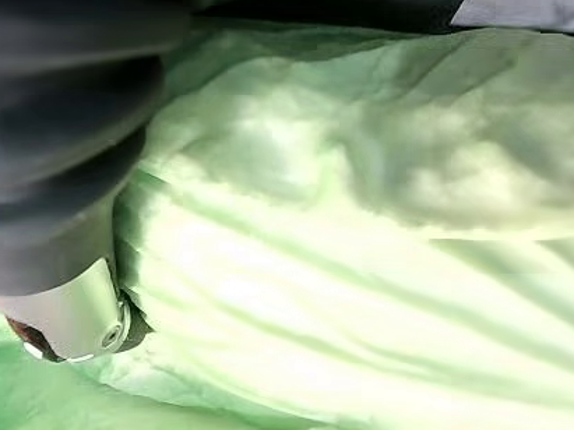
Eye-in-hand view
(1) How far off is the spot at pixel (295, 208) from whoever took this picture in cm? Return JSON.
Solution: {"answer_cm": 7.9}
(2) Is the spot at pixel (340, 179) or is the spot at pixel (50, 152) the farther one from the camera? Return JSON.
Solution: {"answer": "spot at pixel (340, 179)"}
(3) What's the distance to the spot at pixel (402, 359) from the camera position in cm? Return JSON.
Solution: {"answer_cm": 8.4}
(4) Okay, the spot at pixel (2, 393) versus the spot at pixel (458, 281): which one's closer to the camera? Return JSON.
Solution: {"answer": "spot at pixel (458, 281)"}
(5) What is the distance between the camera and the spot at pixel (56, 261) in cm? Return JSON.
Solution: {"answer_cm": 7.3}
